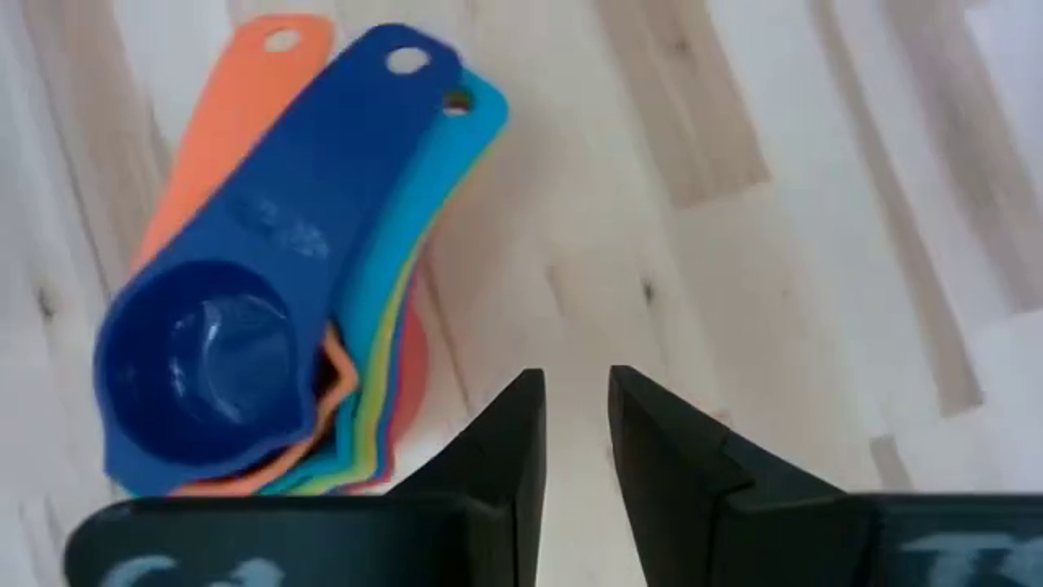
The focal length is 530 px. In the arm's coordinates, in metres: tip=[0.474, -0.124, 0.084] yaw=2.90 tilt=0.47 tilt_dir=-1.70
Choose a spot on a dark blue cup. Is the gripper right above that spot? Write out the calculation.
Dark blue cup: pixel (212, 353)
Where the gripper would land: (568, 377)
Gap right in the image ≈ -0.095 m
Gap up in the image ≈ 0.009 m
Image right, in the arm's axes = (cos(yaw), sin(yaw)) = (cos(2.90), sin(2.90)) = (-0.971, 0.239)
Image up, in the arm's axes = (-sin(yaw), cos(yaw)) = (-0.239, -0.971)
Move = gap right × image right + gap up × image up = -0.095 × (-0.971, 0.239) + 0.009 × (-0.239, -0.971) = (0.090, -0.031) m
New position = tip + move = (0.474, -0.124) + (0.090, -0.031) = (0.564, -0.155) m
Length of the move = √(0.090² + (-0.031)²) = 0.095 m
Lined up (within 0.02 m)? 0.095 ≥ 0.02, so no
